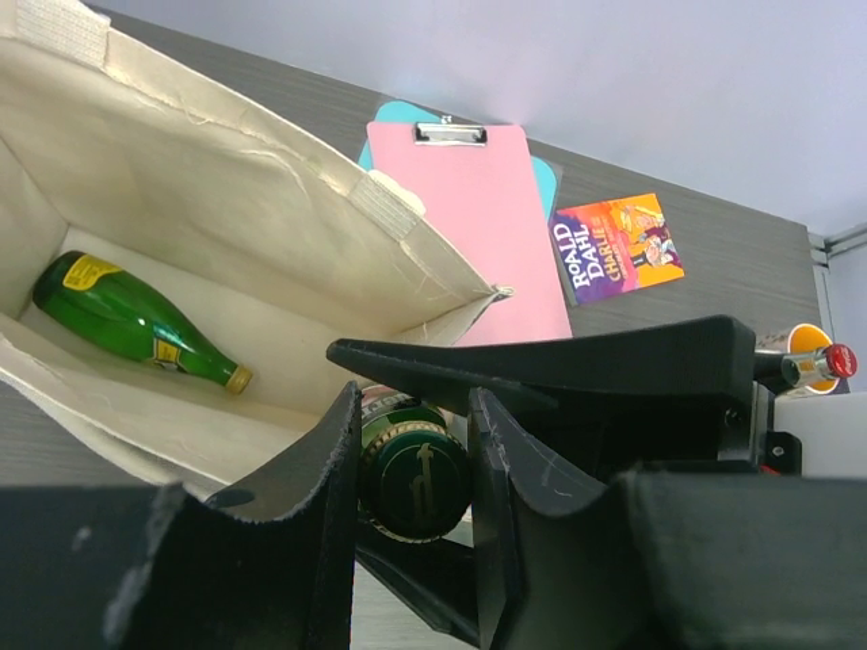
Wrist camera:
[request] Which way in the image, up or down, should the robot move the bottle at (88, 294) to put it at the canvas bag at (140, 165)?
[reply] up
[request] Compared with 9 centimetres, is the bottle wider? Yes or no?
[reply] no
